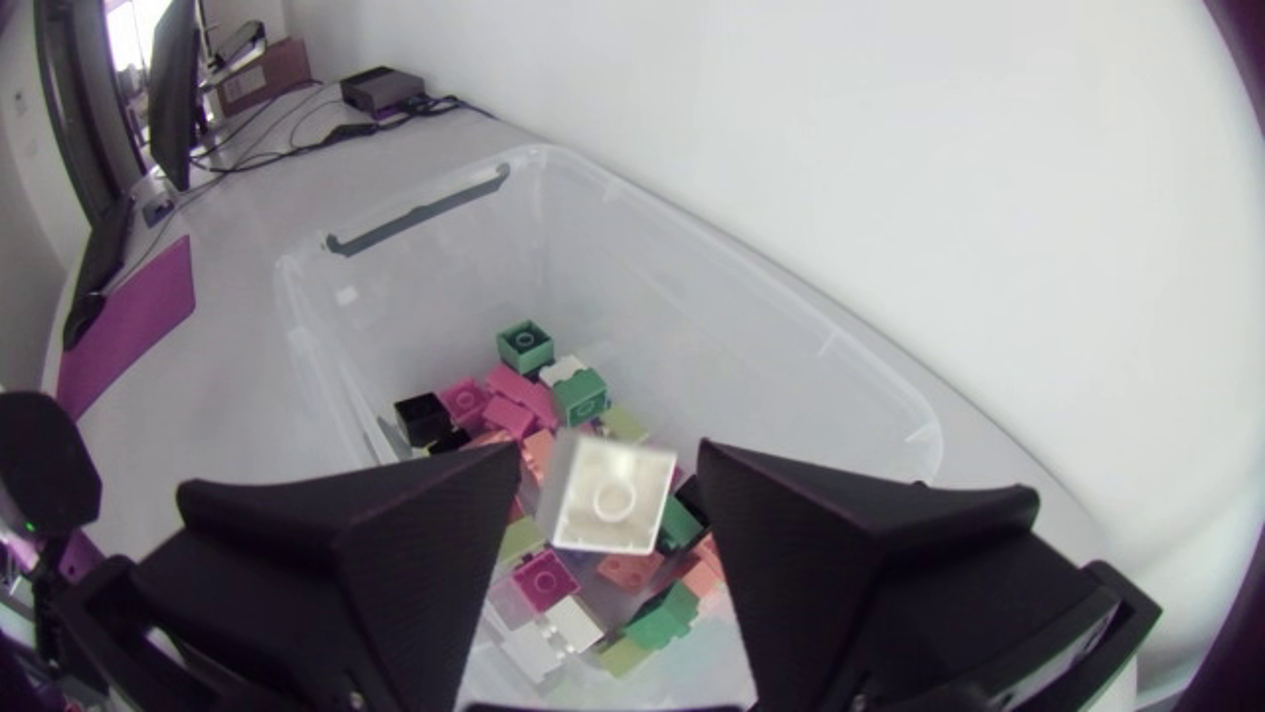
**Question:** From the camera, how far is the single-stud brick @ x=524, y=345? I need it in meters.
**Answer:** 0.327 m

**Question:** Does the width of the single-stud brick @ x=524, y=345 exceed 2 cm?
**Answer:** yes

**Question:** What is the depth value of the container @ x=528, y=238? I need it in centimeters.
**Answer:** 29.7 cm

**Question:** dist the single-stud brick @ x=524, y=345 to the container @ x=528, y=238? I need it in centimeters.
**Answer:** 8.0 cm

